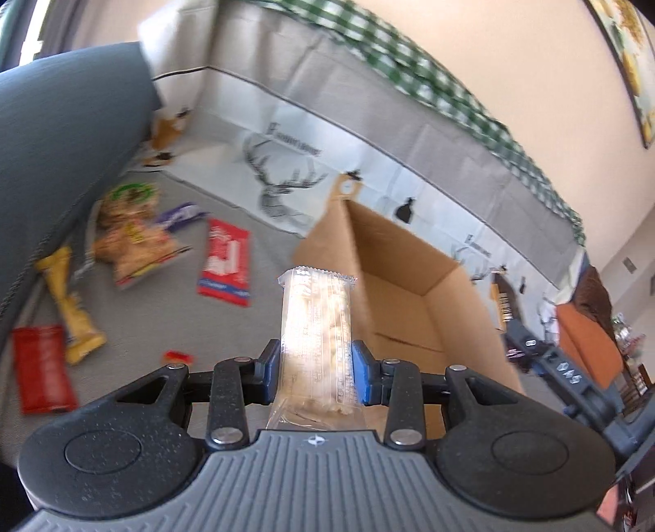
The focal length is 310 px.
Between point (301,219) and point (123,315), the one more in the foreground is point (123,315).
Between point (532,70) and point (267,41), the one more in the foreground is point (267,41).
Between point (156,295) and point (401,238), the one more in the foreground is point (156,295).
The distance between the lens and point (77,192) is 252 mm.
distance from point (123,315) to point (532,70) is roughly 1198 mm
